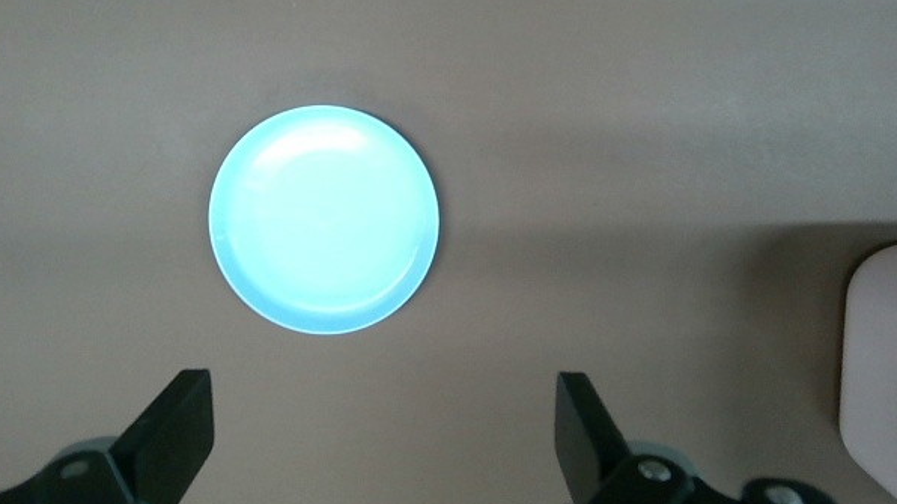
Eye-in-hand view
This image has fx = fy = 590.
**Does the TCP fall short of the light blue plate at (322, 211) after 50 cm along its heading? True or false?**
false

**Sideways distance, fingertips to the light blue plate at (322, 211) (cm)? Reply in plain English.**
Roughly 7.0 cm to the left for the light blue plate at (322, 211).

**Looking through the gripper camera, what's the vertical distance between the gripper's aim line and the light blue plate at (322, 211) (cm)? Tell me briefly.**
Estimate: 1.3 cm up.

